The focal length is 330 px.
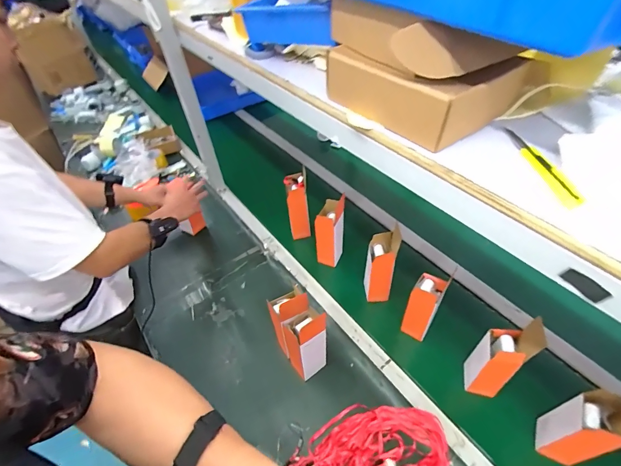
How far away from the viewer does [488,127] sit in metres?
0.438

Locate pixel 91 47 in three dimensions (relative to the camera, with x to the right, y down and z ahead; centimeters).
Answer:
(-139.1, -117.5, 209.0)

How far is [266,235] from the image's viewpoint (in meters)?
1.079

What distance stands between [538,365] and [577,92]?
23.95 inches

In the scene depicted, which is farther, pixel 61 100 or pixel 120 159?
pixel 61 100

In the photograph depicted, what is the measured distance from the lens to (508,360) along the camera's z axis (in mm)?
591

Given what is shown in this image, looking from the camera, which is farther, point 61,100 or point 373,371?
point 61,100

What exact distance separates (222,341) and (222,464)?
1.709 ft

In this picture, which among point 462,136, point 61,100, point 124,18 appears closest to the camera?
point 462,136

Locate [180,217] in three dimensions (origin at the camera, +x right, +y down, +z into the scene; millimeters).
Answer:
(-350, -41, 886)

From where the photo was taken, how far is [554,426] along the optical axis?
59.7 cm

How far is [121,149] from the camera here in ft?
4.736

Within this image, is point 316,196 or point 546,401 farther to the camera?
point 316,196

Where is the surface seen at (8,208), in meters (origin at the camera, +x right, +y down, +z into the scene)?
(-0.479, -0.038, 0.522)

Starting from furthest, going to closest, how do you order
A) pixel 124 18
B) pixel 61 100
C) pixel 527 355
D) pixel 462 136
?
pixel 124 18 > pixel 61 100 > pixel 527 355 > pixel 462 136

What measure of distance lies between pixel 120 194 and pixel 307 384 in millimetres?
774

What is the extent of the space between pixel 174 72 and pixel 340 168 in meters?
0.775

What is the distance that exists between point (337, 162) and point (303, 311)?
957mm

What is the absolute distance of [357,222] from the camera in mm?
1056

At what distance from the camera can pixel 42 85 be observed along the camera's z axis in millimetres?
1851

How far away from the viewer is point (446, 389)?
33.42 inches

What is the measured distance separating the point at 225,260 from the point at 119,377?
66.7 cm

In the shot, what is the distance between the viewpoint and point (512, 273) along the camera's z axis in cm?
97.6
